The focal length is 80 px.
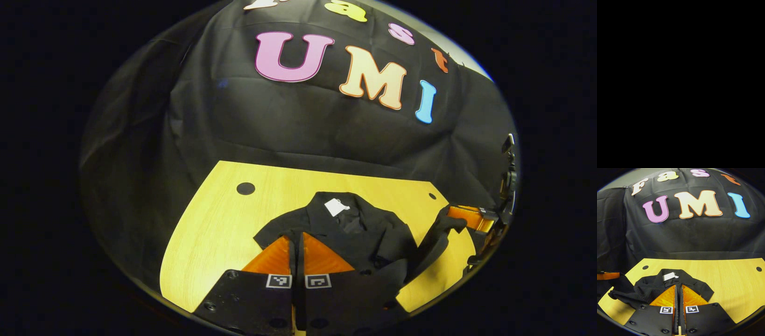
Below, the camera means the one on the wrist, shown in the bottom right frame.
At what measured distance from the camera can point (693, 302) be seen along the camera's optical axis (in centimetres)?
7.7

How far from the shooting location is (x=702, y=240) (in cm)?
67.2

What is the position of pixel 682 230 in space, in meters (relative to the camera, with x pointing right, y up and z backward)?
(0.014, 0.224, -0.675)

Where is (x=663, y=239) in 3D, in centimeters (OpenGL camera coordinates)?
(-18.2, 14.8, -77.8)

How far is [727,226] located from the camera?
0.531 meters

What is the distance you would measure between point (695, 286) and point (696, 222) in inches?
21.40

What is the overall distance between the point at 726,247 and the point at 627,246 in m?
1.127

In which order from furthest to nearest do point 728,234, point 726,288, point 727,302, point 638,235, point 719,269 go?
point 638,235, point 728,234, point 719,269, point 726,288, point 727,302

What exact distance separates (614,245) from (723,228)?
3.730ft

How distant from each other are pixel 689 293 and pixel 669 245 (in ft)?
2.352

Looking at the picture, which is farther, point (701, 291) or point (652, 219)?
point (652, 219)

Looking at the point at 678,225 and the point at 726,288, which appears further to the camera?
the point at 678,225

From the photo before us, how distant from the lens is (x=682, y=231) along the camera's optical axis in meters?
0.682

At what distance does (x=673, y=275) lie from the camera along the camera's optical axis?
0.429 meters

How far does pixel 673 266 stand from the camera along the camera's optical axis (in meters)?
0.534

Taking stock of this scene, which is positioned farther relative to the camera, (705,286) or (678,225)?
(678,225)

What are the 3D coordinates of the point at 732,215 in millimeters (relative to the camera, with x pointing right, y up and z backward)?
(432, 361, -463)

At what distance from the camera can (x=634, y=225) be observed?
76.3 cm

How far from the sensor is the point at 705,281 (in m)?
0.359

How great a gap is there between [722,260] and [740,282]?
9.45 inches

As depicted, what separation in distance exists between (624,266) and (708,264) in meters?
0.967

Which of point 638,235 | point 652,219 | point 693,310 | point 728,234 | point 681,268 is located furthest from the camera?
point 638,235

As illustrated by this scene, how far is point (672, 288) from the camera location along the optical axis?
124 mm
